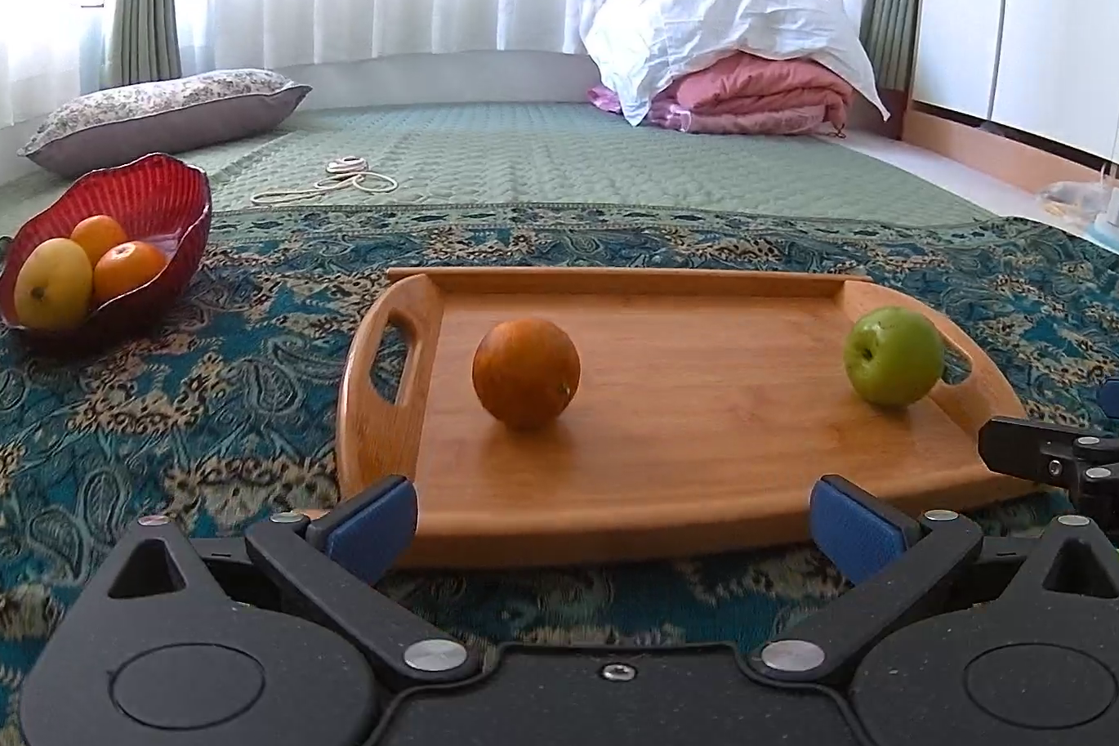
1. So that the arms' paths don't cross, which object should the left-hand arm in the image handle, the green apple or the orange at (525, 373)?
Options: the orange | the green apple
the orange
2. If one sentence says the green apple is not left of centre and another says the green apple is not right of centre, which sentence is wrong, the second or the first?
Options: the second | the first
the second
